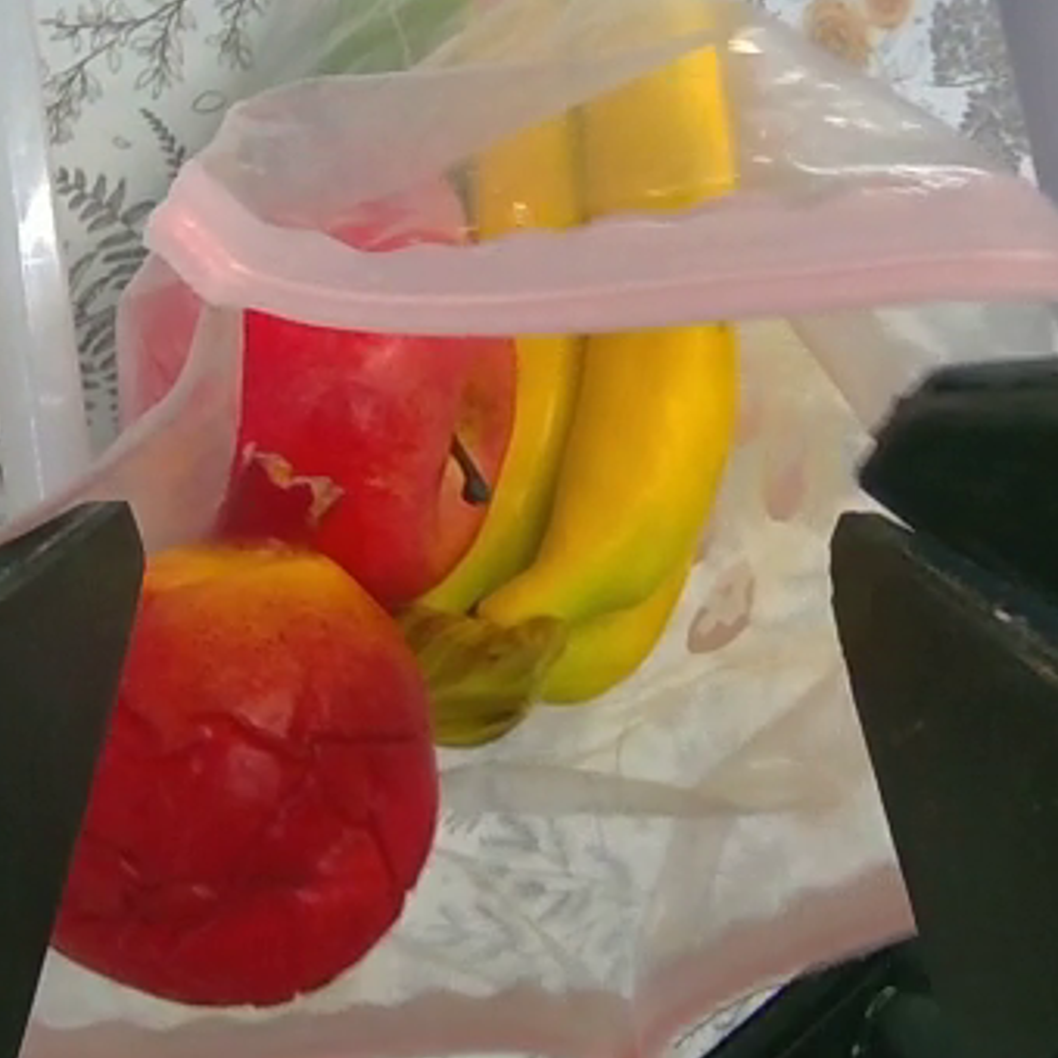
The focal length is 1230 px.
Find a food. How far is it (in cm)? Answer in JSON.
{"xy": [256, 835], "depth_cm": 15.7}
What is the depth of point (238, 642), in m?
0.17
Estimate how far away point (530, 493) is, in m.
0.28
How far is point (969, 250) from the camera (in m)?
0.11
